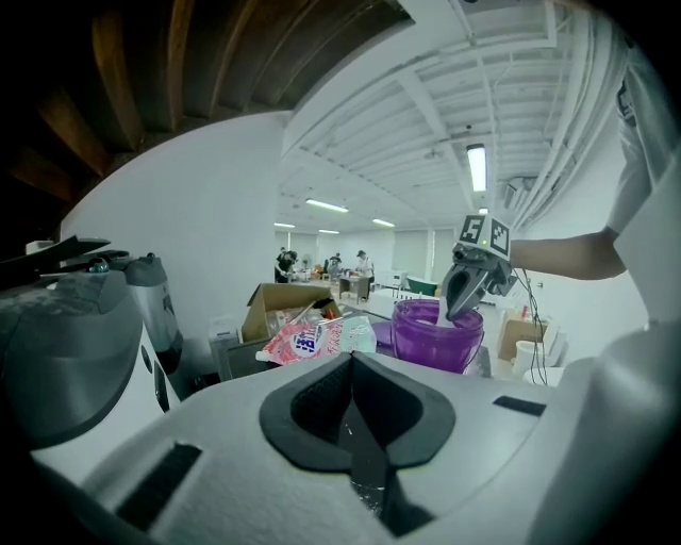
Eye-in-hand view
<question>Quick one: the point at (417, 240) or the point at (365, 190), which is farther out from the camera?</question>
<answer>The point at (417, 240)</answer>
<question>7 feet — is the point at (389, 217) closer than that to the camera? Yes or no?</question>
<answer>No</answer>
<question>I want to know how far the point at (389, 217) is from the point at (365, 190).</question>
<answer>6.9 feet</answer>
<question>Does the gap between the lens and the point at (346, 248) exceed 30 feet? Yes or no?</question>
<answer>No</answer>
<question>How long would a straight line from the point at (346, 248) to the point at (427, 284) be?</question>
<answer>10.0 feet</answer>
